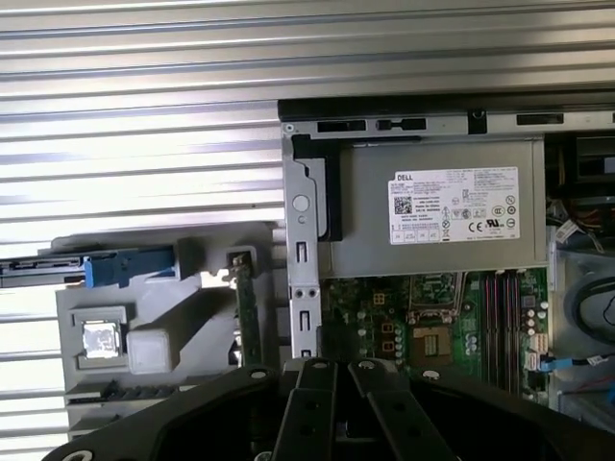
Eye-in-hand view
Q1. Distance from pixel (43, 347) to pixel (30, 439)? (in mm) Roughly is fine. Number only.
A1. 98

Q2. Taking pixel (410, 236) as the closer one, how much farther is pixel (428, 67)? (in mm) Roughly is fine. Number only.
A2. 148

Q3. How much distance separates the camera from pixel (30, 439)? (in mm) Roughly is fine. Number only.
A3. 388

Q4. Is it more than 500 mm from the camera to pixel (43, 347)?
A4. No.

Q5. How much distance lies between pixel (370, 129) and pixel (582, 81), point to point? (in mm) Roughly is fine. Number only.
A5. 301

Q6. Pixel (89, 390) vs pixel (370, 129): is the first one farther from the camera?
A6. Yes.

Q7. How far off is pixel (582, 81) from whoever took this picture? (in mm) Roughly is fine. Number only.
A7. 371

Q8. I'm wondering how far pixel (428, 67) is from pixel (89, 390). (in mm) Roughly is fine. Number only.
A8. 454

